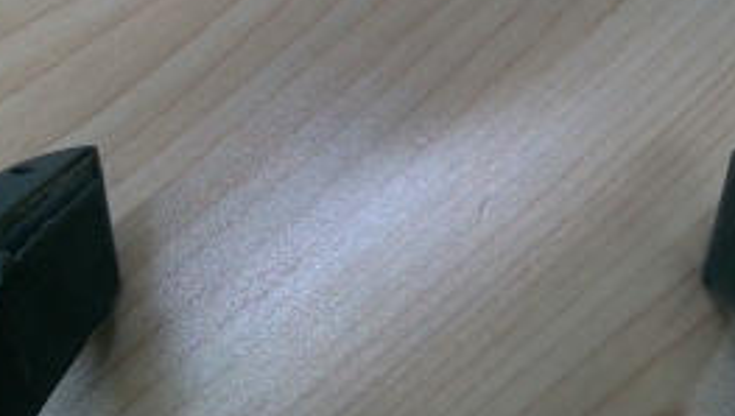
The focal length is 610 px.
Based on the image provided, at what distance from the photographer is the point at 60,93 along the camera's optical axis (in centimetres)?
10.8

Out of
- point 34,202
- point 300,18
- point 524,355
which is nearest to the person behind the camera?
point 34,202

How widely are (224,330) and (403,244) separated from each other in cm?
3.1

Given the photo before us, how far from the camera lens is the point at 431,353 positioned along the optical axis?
0.308ft

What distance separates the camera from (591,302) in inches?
3.81

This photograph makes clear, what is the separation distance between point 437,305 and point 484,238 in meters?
0.01

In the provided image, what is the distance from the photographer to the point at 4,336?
63mm

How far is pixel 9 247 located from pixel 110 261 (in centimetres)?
2.5

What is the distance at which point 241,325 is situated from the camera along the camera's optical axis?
0.10 meters

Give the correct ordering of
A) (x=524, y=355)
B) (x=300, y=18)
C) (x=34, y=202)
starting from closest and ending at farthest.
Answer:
1. (x=34, y=202)
2. (x=524, y=355)
3. (x=300, y=18)

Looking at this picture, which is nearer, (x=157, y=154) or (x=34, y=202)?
(x=34, y=202)

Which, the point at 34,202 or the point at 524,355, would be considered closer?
the point at 34,202

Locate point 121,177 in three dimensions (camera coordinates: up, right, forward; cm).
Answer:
(0.5, -4.2, 10.3)

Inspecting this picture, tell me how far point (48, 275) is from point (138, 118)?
4.4 centimetres

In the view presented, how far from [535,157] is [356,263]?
0.04 meters

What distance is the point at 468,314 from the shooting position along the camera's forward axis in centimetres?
9.6

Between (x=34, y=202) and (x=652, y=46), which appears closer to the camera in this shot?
(x=34, y=202)

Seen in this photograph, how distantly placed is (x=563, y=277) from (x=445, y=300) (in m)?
0.02

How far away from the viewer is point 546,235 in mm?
101

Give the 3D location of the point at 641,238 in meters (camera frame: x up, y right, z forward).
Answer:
(-0.005, 0.045, 0.100)

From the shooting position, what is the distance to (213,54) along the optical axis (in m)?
0.11

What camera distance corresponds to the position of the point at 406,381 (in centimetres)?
9.2

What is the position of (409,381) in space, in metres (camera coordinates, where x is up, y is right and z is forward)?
(-0.026, 0.006, 0.093)
